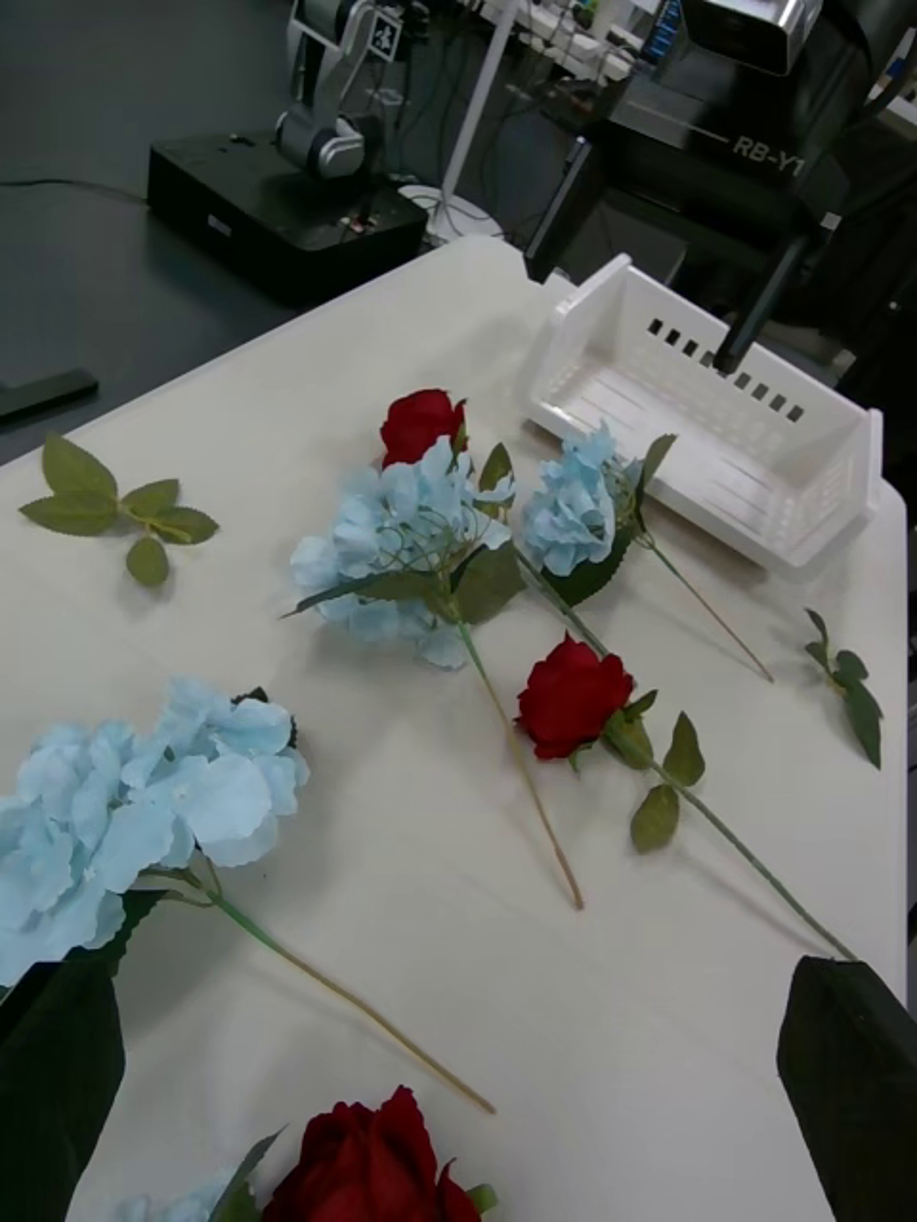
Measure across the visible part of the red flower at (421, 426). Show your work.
Actual size ~ 7.0 cm
Edge pixels: (380, 429), (462, 424)
Apparent size = sqrt((462 - 380)**2 + (429 - 424)**2) = 82 px
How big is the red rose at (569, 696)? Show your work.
Actual size ~ 7.4 cm
Edge pixels: (533, 741), (601, 659)
Apparent size = sqrt((601 - 533)**2 + (741 - 659)**2) = 107 px
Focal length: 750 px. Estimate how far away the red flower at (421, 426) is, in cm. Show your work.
Depth = focal length * actual size / apparent size = 750 * 7.0 / 82 = 64.0 cm
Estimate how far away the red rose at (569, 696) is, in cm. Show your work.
Depth = focal length * actual size / apparent size = 750 * 7.4 / 107 = 51.9 cm
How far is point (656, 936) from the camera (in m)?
0.47
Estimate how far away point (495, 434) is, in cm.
76.4
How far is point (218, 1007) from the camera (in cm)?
36.3
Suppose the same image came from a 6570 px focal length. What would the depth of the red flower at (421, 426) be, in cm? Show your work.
Depth = focal length * actual size / apparent size = 6570 * 7.0 / 82 = 560.9 cm
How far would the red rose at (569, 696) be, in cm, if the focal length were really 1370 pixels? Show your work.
Depth = focal length * actual size / apparent size = 1370 * 7.4 / 107 = 94.7 cm
